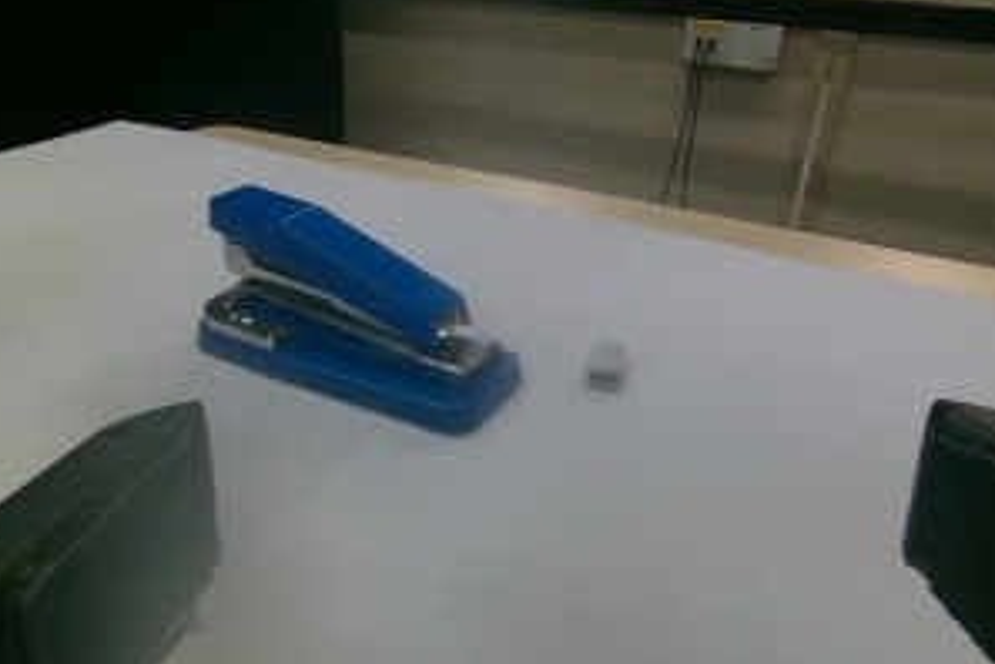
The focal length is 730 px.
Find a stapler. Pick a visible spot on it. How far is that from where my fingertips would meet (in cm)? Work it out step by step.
Where the fingertips would meet: pixel (552, 420), depth ≈ 11.2 cm
Stapler: pixel (336, 320), depth ≈ 27.7 cm
Ahead = object depth − fingertip depth = 27.7 − 11.2 = 16.5 cm
Right of the fingertips ≈ -6.9 cm
Down from the fingertips ≈ -2.8 cm
Straight-line distance = √(ahead² + right² + down²) = √(16.5² + (-6.9)² + (-2.8)²) = 18.1 cm
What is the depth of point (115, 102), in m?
0.949
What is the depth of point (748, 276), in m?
0.366
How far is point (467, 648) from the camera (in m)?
0.182
